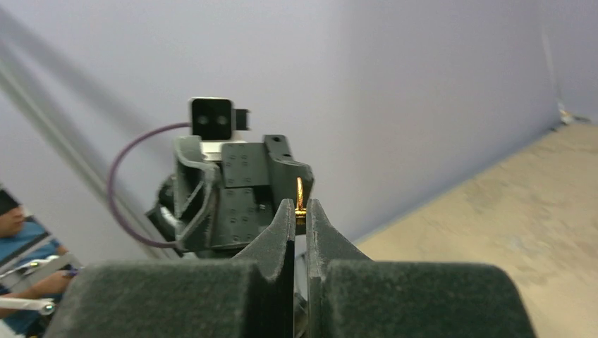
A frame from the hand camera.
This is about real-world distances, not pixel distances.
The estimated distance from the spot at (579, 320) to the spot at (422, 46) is 0.56 m.
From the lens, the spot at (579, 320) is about 0.38 m away.
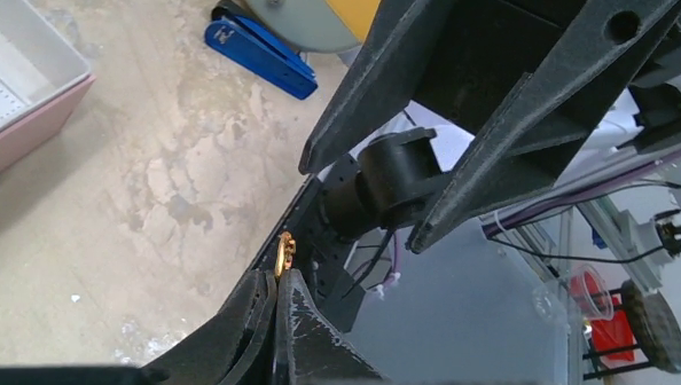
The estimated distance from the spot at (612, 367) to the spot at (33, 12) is 2.44 m.
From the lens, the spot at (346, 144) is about 0.17 m away.
